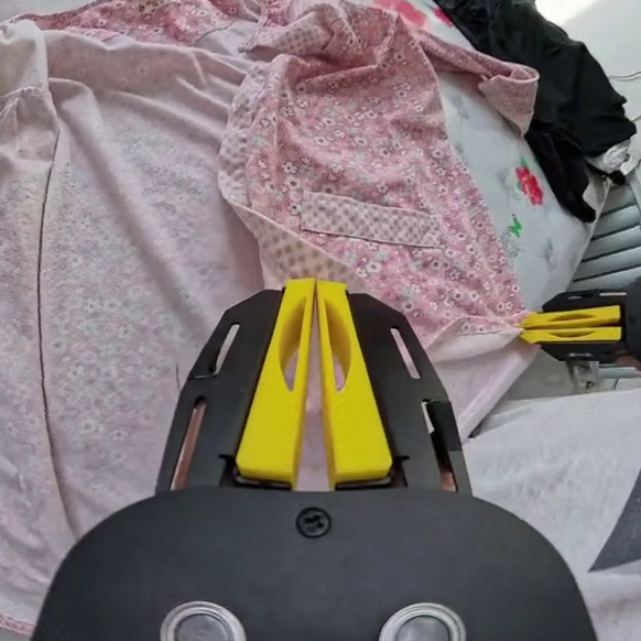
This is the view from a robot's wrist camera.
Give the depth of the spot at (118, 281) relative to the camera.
Looks like 21.0 cm.
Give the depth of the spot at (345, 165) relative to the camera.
Looks like 28.0 cm.
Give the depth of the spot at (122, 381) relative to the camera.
Looks like 20.6 cm.
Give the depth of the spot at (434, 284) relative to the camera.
Looks like 31.4 cm.
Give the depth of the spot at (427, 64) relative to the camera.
Looks like 29.8 cm.
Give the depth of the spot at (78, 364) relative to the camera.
Looks like 19.4 cm.
